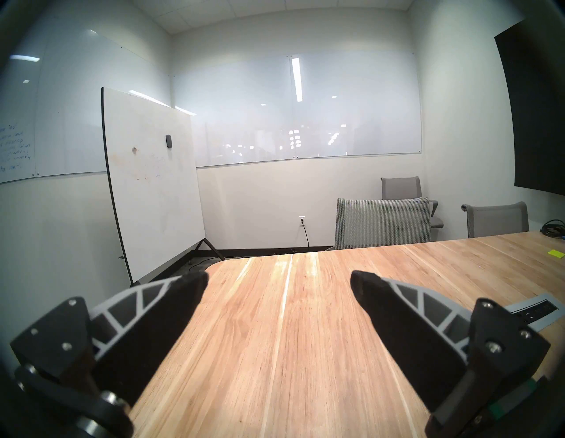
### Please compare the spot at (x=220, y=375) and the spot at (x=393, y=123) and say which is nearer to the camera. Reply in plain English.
That's the spot at (x=220, y=375).

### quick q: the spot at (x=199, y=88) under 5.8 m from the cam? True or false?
true

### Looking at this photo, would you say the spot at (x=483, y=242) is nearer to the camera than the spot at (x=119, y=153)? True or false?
true

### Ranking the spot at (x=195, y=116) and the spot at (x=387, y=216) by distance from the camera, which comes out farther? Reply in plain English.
The spot at (x=195, y=116), it's more distant.

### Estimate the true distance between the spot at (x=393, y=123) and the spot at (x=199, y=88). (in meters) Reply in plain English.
Roughly 2.34 m.

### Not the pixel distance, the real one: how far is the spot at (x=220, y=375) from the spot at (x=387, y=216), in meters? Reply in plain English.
approx 0.98 m

